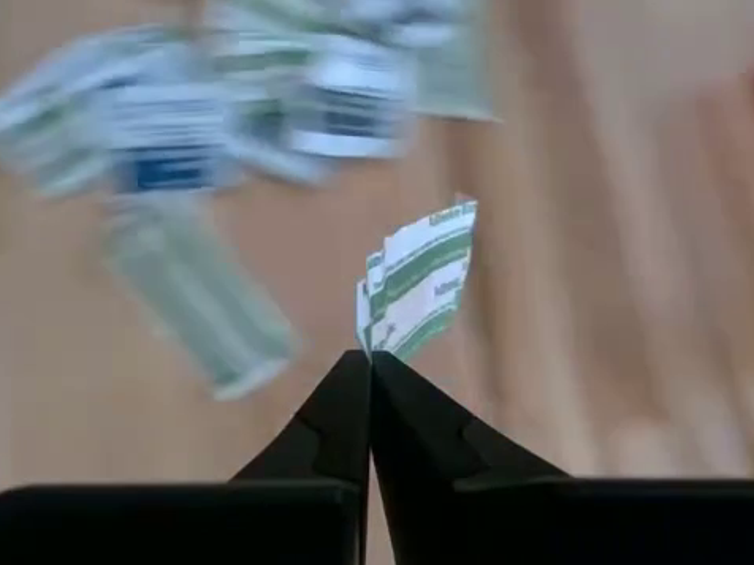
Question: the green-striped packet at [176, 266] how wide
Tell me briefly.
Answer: It measures about 36 mm.

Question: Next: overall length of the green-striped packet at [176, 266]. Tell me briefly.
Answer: Looks like 89 mm.

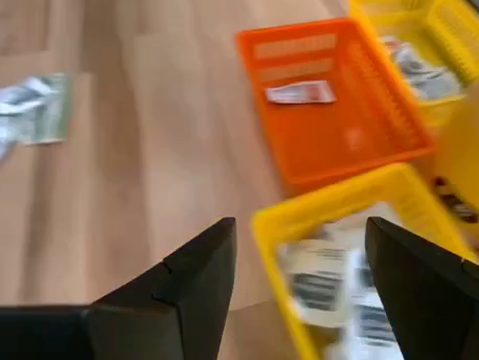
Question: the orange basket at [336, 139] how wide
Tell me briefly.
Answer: It measures about 114 mm.

